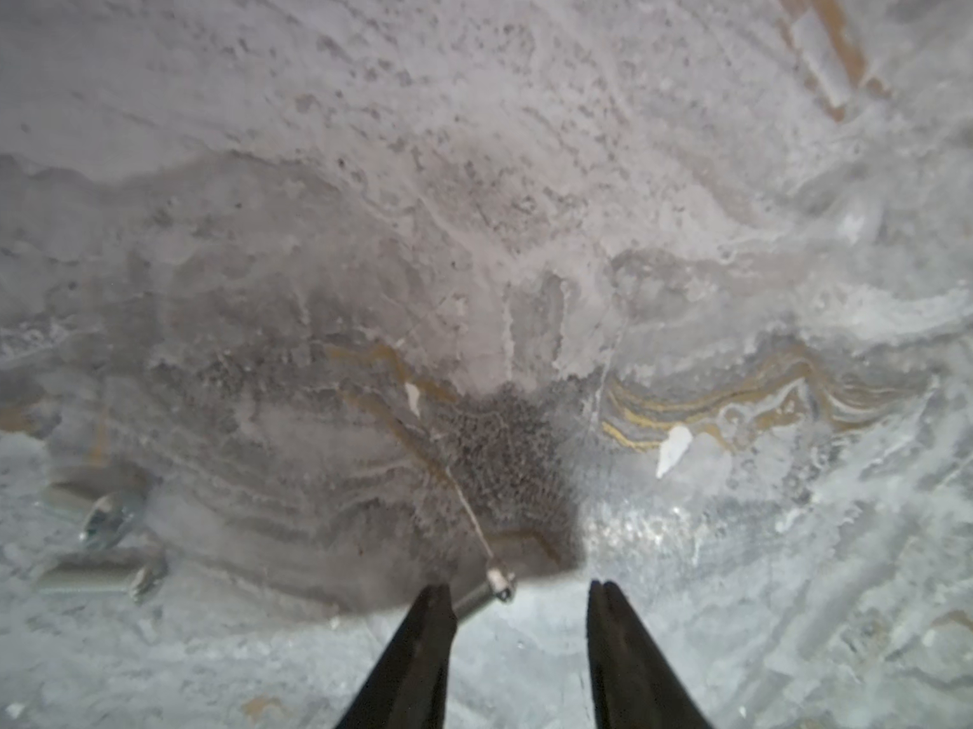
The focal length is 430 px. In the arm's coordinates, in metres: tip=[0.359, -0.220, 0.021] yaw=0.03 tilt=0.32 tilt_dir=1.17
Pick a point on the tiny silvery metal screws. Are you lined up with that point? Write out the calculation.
Tiny silvery metal screws: at (503, 590)
Spot straight below the gripper: (515, 576)
Offset right in the picture ≈ -0.003 m
Offset up in the picture ≈ -0.004 m
Picture right, in the arm's axes = (cos(yaw), sin(yaw)) = (cos(0.03), sin(0.03)) = (1.000, 0.030)
Picture up, in the arm's axes = (-sin(yaw), cos(yaw)) = (-0.030, 1.000)
Move = offset right · picture right + offset up · picture up = -0.003 · (1.000, 0.030) + (-0.004) · (-0.030, 1.000) = (-0.003, -0.004) m
Goal = tip + move = (0.359, -0.220) + (-0.003, -0.004) = (0.356, -0.224) m
Length of the move = √((-0.003)² + (-0.004)²) = 0.005 m
Lined up (within 0.02 m)? 0.005 < 0.02, so yes
